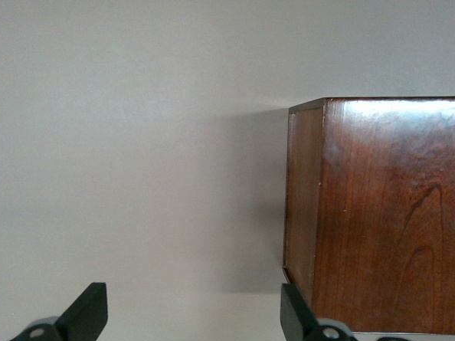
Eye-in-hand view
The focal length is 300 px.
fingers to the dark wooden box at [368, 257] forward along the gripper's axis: 25.2 cm
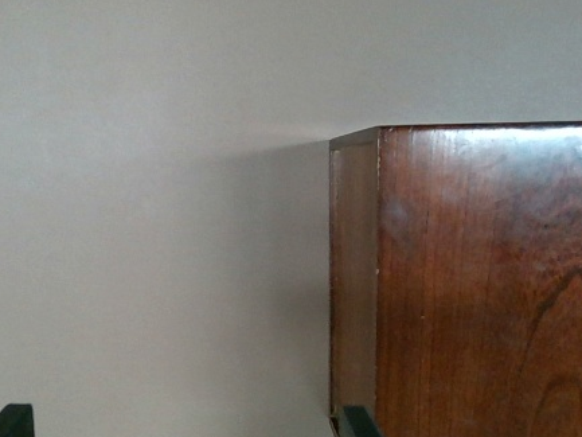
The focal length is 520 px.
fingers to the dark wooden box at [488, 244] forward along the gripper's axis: 24.7 cm
